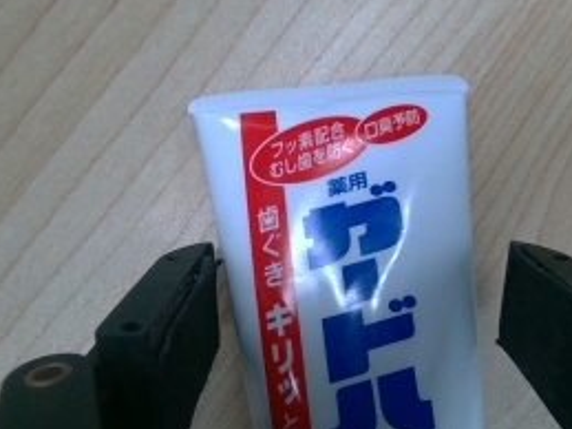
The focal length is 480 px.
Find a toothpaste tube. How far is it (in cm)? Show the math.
Location: (336, 160)
Endpoints: (232, 305), (470, 293)
Span in pixels = √((470 - 232)² + (305 - 293)²) = 238 px
Physical span ≈ 4.8 cm
Depth = focal length · physical span / span in pixels = 480 · 4.8 / 238 = 9.7 cm
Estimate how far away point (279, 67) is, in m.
0.11
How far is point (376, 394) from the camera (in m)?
0.09
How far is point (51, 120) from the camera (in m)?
0.11
